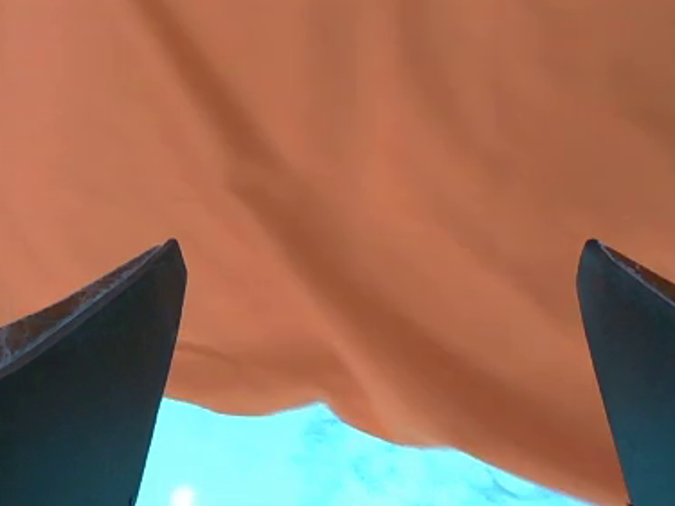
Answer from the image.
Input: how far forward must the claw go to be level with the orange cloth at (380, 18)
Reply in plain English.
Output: About 0.120m along the axis.
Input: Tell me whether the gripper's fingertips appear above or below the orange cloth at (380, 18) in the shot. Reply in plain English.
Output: In the shot, the gripper's fingertips are below the orange cloth at (380, 18).
